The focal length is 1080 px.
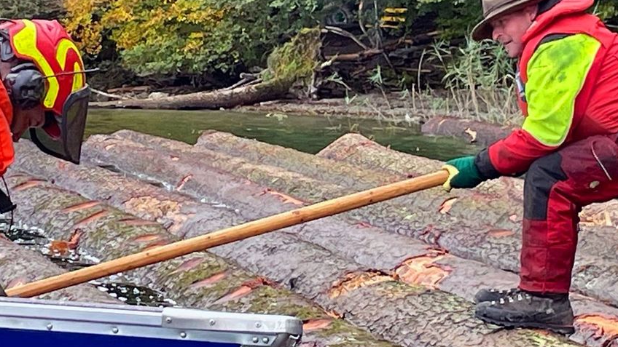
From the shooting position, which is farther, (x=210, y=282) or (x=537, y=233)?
(x=210, y=282)

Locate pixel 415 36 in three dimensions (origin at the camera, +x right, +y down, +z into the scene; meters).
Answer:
(2.15, -2.76, 21.94)

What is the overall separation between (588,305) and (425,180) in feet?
3.77

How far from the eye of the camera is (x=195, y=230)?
758cm

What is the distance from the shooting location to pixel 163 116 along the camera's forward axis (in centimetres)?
1776

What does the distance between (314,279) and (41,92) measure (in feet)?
9.42

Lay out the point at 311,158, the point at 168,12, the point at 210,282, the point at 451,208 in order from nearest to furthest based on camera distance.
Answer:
1. the point at 210,282
2. the point at 451,208
3. the point at 311,158
4. the point at 168,12

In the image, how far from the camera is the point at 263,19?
72.0 ft

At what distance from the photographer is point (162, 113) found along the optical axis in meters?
18.4

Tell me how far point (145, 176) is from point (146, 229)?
382cm

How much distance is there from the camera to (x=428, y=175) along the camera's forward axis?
4.95m

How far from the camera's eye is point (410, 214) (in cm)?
796

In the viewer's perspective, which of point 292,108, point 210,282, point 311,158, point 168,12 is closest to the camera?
point 210,282

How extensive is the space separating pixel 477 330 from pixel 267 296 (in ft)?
3.82

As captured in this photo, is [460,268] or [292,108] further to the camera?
[292,108]

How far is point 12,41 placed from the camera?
3458 mm

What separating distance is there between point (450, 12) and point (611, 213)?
45.9 feet

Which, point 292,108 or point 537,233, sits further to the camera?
point 292,108

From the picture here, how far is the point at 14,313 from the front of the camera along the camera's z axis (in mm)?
2777

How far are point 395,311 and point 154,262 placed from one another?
57.1 inches

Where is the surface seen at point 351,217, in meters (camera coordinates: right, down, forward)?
(0.31, 0.32, 8.05)

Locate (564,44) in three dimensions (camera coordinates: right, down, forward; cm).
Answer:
(109, -56, 473)

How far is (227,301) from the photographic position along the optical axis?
5726mm
